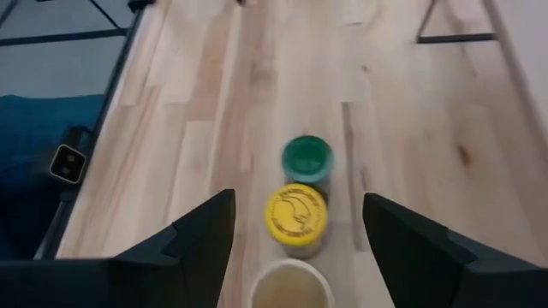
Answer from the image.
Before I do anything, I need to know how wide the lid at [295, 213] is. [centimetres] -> It measures about 4.7 cm.
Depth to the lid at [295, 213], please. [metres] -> Approximately 0.212 m.
